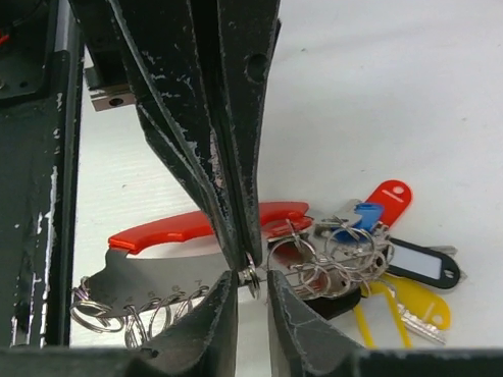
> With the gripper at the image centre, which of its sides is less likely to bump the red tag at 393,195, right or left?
left
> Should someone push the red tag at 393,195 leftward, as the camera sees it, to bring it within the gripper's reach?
yes
